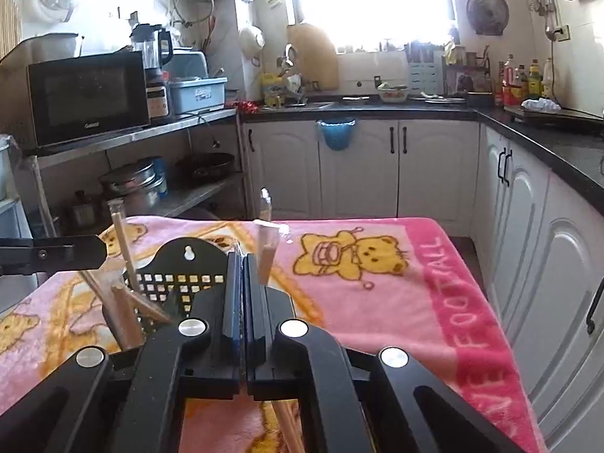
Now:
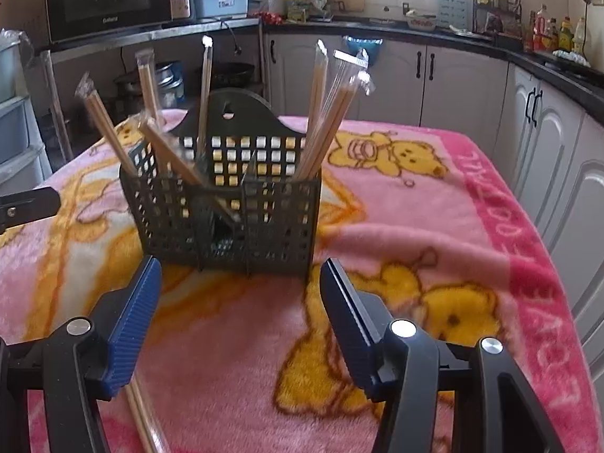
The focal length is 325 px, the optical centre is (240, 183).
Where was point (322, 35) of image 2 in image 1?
[297, 121]
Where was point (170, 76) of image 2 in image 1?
[152, 175]
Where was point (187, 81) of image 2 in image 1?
[169, 176]
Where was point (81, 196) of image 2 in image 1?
[72, 308]
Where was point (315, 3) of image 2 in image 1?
[289, 87]
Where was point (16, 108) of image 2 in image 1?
[8, 210]
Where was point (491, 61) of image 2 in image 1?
[462, 125]
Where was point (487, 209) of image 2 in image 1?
[443, 301]
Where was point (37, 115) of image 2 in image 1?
[28, 214]
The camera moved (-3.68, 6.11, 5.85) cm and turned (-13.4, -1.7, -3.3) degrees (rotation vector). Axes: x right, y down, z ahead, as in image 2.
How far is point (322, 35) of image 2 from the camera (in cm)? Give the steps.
Match in image 1: (297, 121)
Lens distortion: too large to triangulate
Estimated depth ≈ 142.9 cm
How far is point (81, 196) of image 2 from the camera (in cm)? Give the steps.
Match in image 1: (72, 308)
Lens distortion: too large to triangulate
Estimated depth ≈ 46.6 cm
